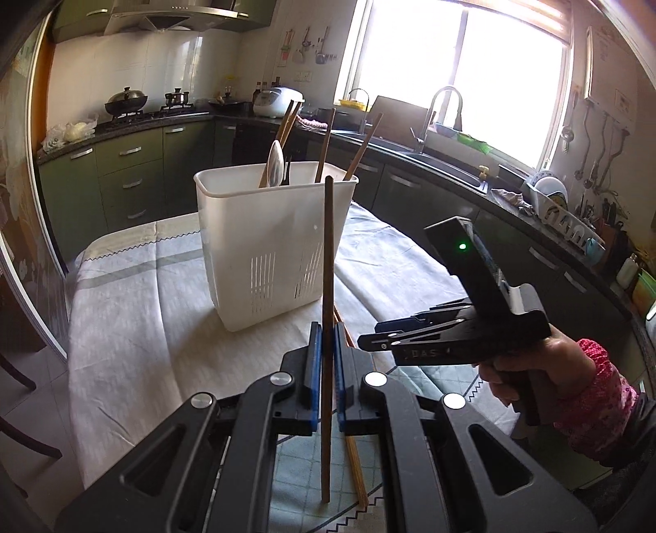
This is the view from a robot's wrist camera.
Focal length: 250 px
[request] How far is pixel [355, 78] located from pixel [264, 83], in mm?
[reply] 753
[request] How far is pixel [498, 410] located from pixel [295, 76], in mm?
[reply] 2125
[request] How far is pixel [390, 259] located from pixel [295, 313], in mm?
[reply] 213
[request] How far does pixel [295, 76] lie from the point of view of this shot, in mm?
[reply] 1500
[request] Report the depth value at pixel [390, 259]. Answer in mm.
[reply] 430
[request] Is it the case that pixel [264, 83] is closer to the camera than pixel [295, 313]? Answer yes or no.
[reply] No.
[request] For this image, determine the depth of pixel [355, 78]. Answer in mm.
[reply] 1394
